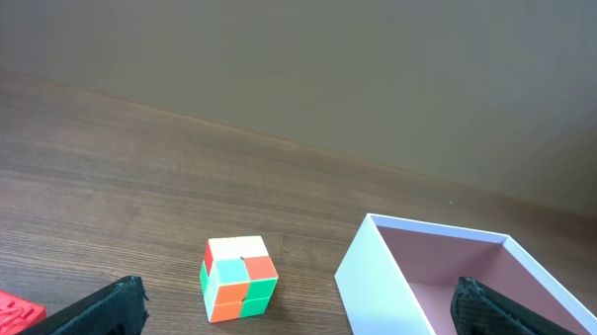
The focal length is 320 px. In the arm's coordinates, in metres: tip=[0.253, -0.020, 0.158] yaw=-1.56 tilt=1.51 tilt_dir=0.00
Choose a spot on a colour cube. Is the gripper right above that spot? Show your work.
Colour cube: pixel (238, 275)
Spot straight below the gripper: below the image
Offset right in the image ≈ -0.011 m
Offset up in the image ≈ 0.115 m
Image right, in the arm's axes = (cos(yaw), sin(yaw)) = (cos(-1.56), sin(-1.56)) = (0.011, -1.000)
Image up, in the arm's axes = (-sin(yaw), cos(yaw)) = (1.000, 0.011)
Move = offset right × image right + offset up × image up = -0.011 × (0.011, -1.000) + 0.115 × (1.000, 0.011) = (0.115, 0.012) m
New position = tip + move = (0.253, -0.020) + (0.115, 0.012) = (0.368, -0.008) m
Length of the move = √(0.115² + 0.012²) = 0.116 m
Lined up (within 0.02 m)? 0.116 ≥ 0.02, so no
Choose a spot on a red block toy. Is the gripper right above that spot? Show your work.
Red block toy: pixel (10, 314)
Spot straight below the gripper: below the image
Offset right in the image ≈ -0.120 m
Offset up in the image ≈ 0.039 m
Image right, in the arm's axes = (cos(yaw), sin(yaw)) = (cos(-1.56), sin(-1.56)) = (0.011, -1.000)
Image up, in the arm's axes = (-sin(yaw), cos(yaw)) = (1.000, 0.011)
Move = offset right × image right + offset up × image up = -0.120 × (0.011, -1.000) + 0.039 × (1.000, 0.011) = (0.038, 0.120) m
New position = tip + move = (0.253, -0.020) + (0.038, 0.120) = (0.291, 0.100) m
Length of the move = √(0.038² + 0.120²) = 0.126 m
Lined up (within 0.02 m)? 0.126 ≥ 0.02, so no
